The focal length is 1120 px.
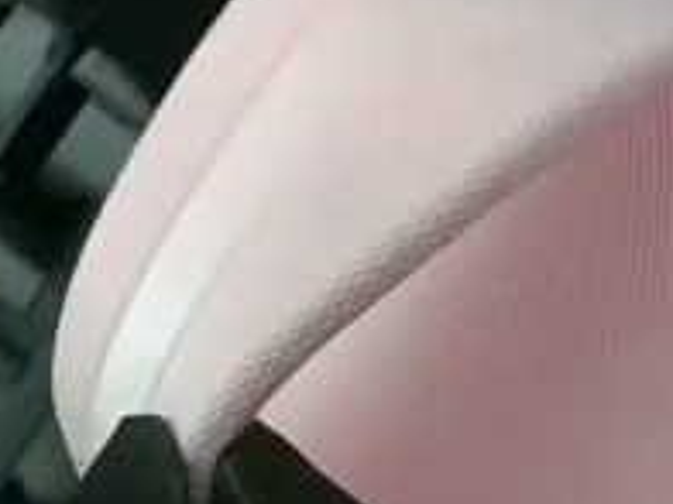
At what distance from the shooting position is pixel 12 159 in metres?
3.18

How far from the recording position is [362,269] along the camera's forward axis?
4.02 inches

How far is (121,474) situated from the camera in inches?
3.33

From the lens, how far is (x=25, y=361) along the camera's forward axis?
313.7 cm

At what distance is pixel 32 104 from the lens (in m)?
3.19

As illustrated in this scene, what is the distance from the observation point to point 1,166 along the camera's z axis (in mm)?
3161
